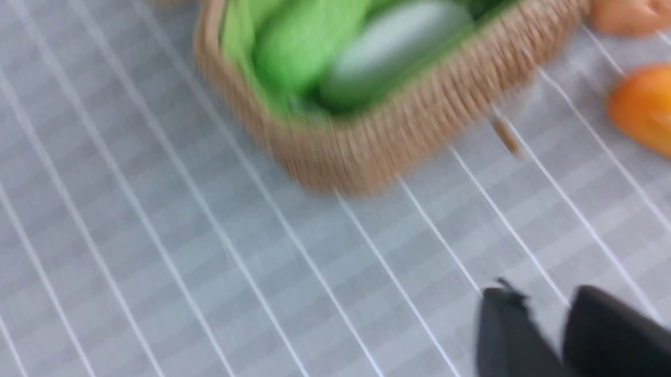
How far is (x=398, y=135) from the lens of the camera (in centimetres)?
30.6

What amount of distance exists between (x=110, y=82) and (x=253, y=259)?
20.6cm

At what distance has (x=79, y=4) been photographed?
19.00 inches

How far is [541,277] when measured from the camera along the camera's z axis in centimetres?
38.6

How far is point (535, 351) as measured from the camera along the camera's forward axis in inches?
3.38

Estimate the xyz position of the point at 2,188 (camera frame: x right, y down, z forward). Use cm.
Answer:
(-28.6, 0.0, 45.0)

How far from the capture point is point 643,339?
90mm

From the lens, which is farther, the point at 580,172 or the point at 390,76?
the point at 580,172

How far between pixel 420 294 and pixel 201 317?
171 mm

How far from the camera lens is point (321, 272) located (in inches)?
15.94

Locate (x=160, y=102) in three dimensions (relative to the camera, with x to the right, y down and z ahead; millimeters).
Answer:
(-151, -74, 451)

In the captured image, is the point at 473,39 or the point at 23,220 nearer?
the point at 473,39

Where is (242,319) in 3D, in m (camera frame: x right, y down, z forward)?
(-0.072, 0.102, 0.404)

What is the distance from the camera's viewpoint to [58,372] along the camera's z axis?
41.0 centimetres

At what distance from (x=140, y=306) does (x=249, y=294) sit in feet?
0.289

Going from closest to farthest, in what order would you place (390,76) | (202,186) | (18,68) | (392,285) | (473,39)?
(473,39)
(390,76)
(392,285)
(202,186)
(18,68)

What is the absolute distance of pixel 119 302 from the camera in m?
0.417

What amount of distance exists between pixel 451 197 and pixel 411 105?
0.451 ft

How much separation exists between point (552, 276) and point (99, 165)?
37.5cm

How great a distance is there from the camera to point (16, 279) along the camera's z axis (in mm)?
430

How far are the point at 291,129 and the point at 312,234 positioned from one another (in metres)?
0.135

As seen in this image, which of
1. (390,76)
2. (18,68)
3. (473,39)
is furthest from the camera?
(18,68)

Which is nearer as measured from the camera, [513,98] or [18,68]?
[513,98]
